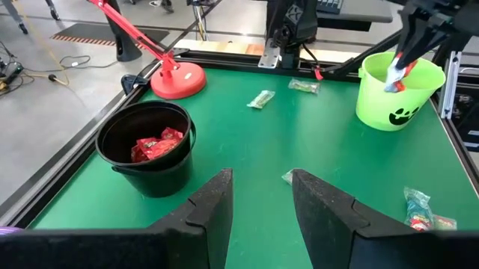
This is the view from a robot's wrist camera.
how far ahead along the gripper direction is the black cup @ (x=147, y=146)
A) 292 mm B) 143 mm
A) 292 mm
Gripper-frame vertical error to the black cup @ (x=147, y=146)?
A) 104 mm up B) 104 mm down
B) 104 mm down
